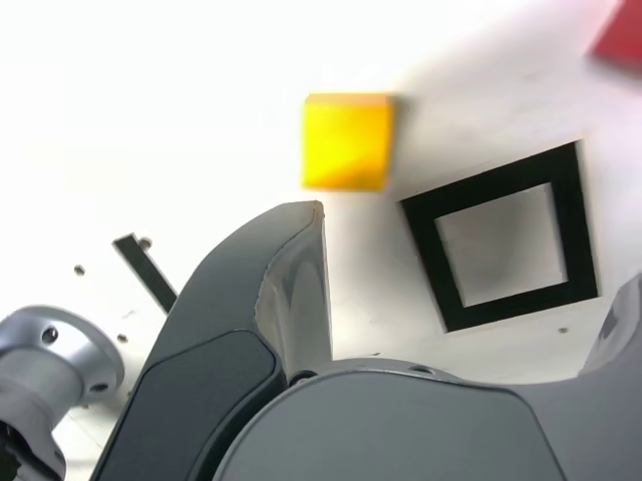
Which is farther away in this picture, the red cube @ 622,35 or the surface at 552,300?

The surface at 552,300

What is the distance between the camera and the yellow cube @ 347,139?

6.9 inches

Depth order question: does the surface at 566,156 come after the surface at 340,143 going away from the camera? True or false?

True

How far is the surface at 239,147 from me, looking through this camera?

8.9 inches

